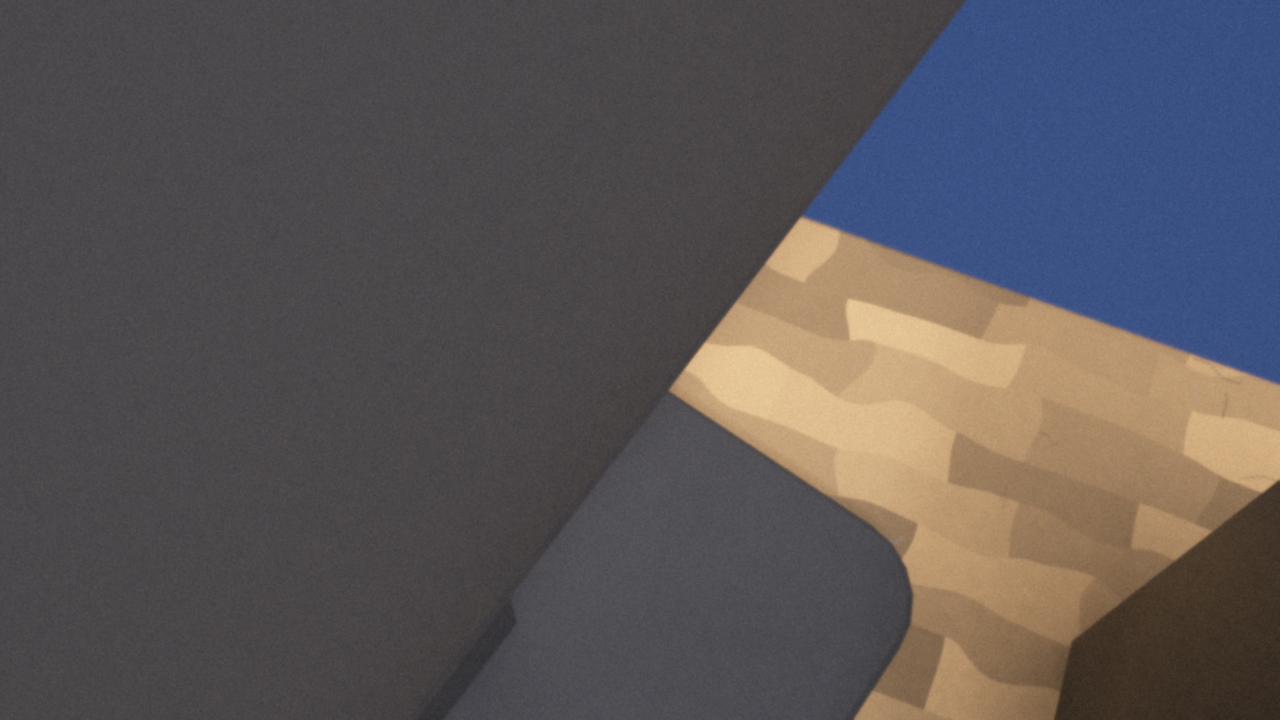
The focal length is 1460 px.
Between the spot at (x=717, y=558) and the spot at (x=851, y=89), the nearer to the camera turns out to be the spot at (x=851, y=89).
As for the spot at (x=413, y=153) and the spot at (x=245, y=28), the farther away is the spot at (x=413, y=153).
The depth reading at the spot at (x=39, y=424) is 13.0 cm.
